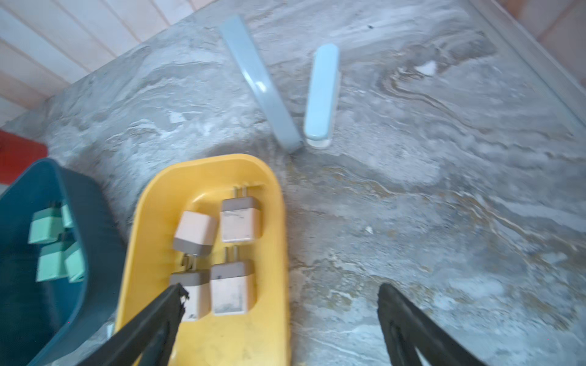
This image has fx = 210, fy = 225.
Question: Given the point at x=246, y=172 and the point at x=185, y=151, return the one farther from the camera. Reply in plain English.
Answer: In terms of distance to the camera, between the point at x=246, y=172 and the point at x=185, y=151 the larger belongs to the point at x=185, y=151.

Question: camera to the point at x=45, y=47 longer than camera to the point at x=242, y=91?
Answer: yes

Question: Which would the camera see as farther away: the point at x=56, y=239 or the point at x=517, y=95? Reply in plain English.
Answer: Seen from the camera, of the point at x=56, y=239 and the point at x=517, y=95 the further one is the point at x=56, y=239.

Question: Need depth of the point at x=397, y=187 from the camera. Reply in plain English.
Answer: From where the picture was taken, the point at x=397, y=187 is about 21.8 cm away.

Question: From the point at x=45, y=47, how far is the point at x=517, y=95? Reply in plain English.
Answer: A straight line from the point at x=45, y=47 to the point at x=517, y=95 would be 75.5 cm long.

